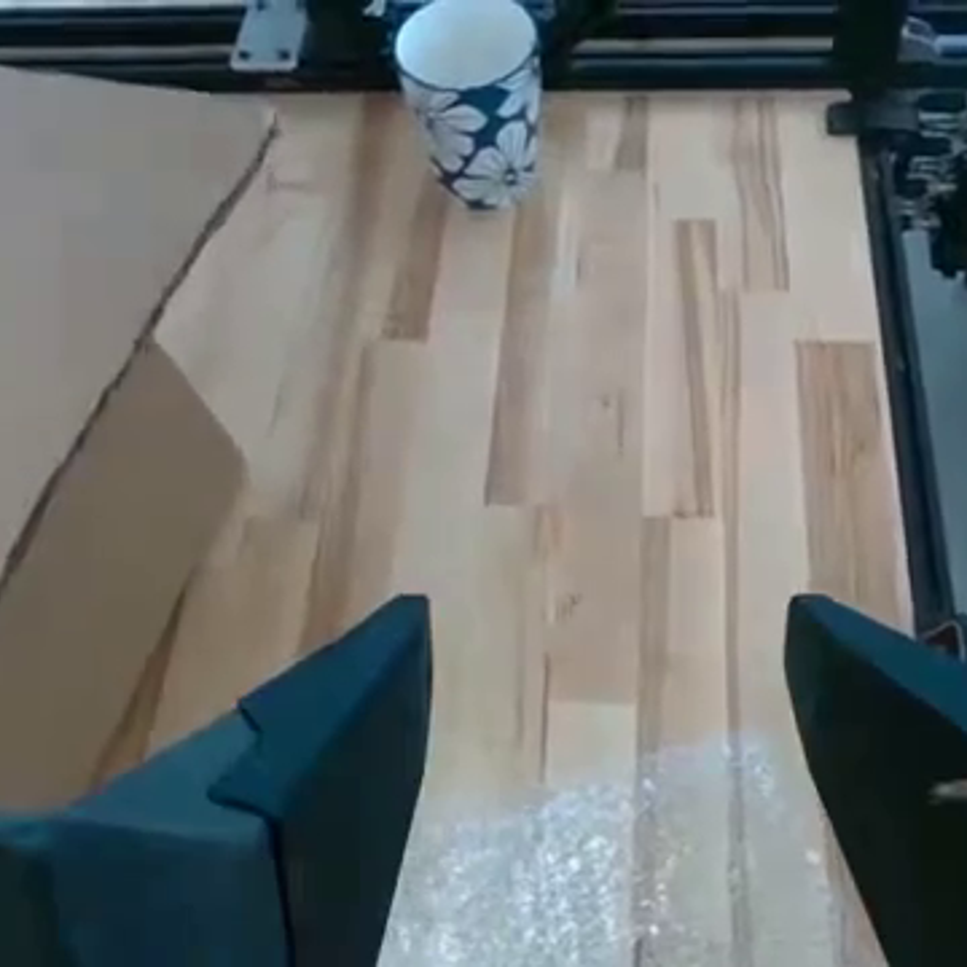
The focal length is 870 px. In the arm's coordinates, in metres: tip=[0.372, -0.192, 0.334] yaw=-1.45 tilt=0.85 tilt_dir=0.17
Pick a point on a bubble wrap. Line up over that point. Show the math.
Bubble wrap: pixel (659, 871)
Spot straight below the gripper: (603, 879)
Error right in the picture ≈ 0.027 m
Error up in the picture ≈ 0.003 m
Picture right, in the arm's axes = (cos(yaw), sin(yaw)) = (cos(-1.45), sin(-1.45)) = (0.121, -0.993)
Picture up, in the arm's axes = (-sin(yaw), cos(yaw)) = (0.993, 0.121)
Move = error right × picture right + error up × picture up = 0.027 × (0.121, -0.993) + 0.003 × (0.993, 0.121) = (0.006, -0.026) m
Target = tip + move = (0.372, -0.192) + (0.006, -0.026) = (0.378, -0.218) m
Distance to move = √(0.006² + (-0.026)²) = 0.027 m
Lined up before moving (within 0.02 m)? 0.027 ≥ 0.02, so no
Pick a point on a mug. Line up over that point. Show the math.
Mug: pixel (487, 89)
Spot straight below the gripper: (603, 879)
Error right in the picture ≈ -0.049 m
Error up in the picture ≈ 0.391 m
Picture right, in the arm's axes = (cos(yaw), sin(yaw)) = (cos(-1.45), sin(-1.45)) = (0.121, -0.993)
Picture up, in the arm's axes = (-sin(yaw), cos(yaw)) = (0.993, 0.121)
Move = error right × picture right + error up × picture up = -0.049 × (0.121, -0.993) + 0.391 × (0.993, 0.121) = (0.382, 0.096) m
Target = tip + move = (0.372, -0.192) + (0.382, 0.096) = (0.754, -0.096) m
Distance to move = √(0.382² + 0.096²) = 0.394 m
Lined up before moving (within 0.02 m)? 0.394 ≥ 0.02, so no
